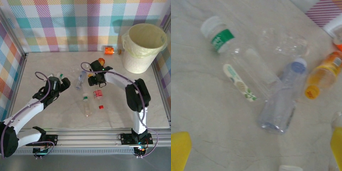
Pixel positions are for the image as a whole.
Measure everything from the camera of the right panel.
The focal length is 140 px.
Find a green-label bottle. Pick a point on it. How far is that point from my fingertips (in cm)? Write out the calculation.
Where the fingertips would meet: pixel (260, 138), depth ≈ 9.3 cm
Green-label bottle: pixel (224, 41), depth ≈ 22.3 cm
Forward = object depth − fingertip depth = 22.3 − 9.3 = 13.0 cm
Right of the fingertips ≈ -5.7 cm
Down from the fingertips ≈ -10.7 cm
Distance = √(forward² + right² + down²) = √(13.0² + (-5.7)² + (-10.7)²) = 17.8 cm
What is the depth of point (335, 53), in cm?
40.6
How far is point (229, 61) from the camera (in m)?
0.219
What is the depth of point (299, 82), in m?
0.300
